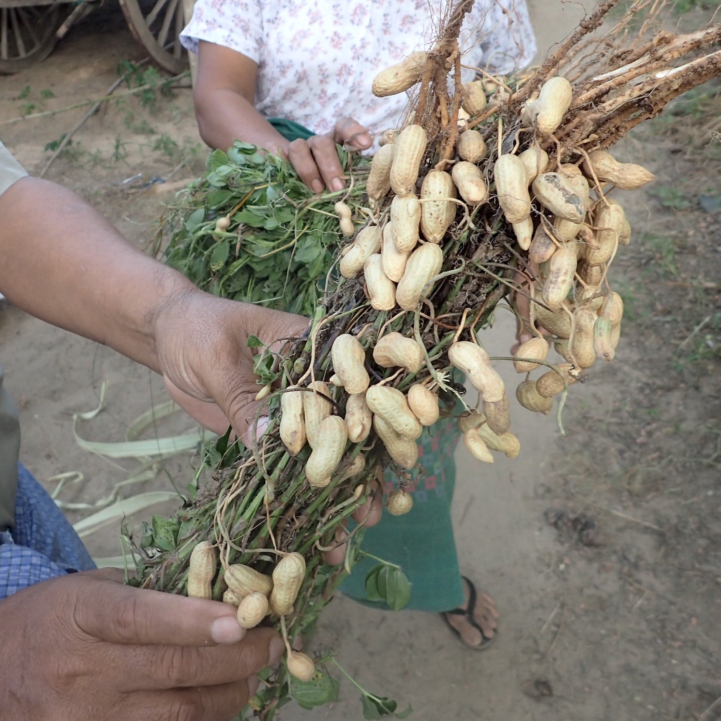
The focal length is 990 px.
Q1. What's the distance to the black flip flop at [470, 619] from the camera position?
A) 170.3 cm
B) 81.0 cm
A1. A

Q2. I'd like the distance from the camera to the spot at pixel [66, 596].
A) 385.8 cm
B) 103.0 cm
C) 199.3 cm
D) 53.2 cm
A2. B

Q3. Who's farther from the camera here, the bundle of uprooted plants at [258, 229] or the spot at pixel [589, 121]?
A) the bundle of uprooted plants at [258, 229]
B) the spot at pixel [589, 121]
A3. A

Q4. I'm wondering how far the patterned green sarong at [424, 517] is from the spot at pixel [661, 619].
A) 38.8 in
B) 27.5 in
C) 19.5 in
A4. C

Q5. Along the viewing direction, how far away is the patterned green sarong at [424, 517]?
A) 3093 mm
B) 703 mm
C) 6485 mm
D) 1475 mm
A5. D

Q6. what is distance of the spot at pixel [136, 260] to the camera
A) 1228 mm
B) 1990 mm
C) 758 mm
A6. A

